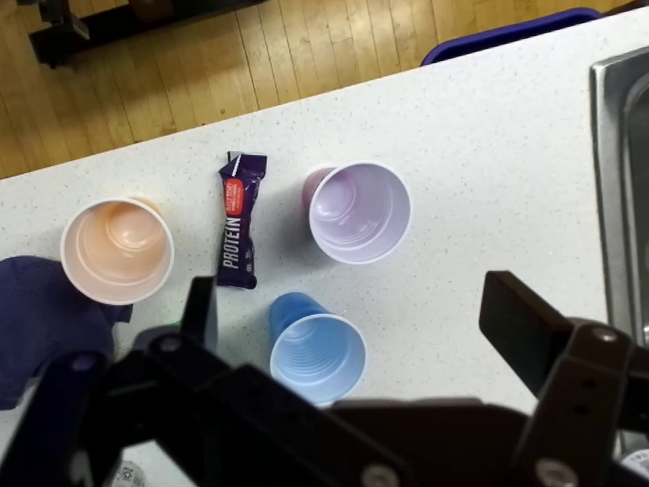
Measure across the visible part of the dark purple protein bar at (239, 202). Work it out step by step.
True size: about 13.9 cm
Endpoints: (233, 286), (243, 154)
Size in the image = sqrt((243 - 233)^2 + (286 - 154)^2) = 132 px
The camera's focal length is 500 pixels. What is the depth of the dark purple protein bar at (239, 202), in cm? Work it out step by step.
Distance from the camera = focal length * true size / size in the image = 500 * 13.9 / 132 = 52.7 cm
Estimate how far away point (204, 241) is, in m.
0.536
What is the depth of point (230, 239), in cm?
51.0
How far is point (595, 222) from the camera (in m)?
0.586
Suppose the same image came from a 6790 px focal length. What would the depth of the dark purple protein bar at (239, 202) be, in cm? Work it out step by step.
Distance from the camera = focal length * true size / size in the image = 6790 * 13.9 / 132 = 715.0 cm
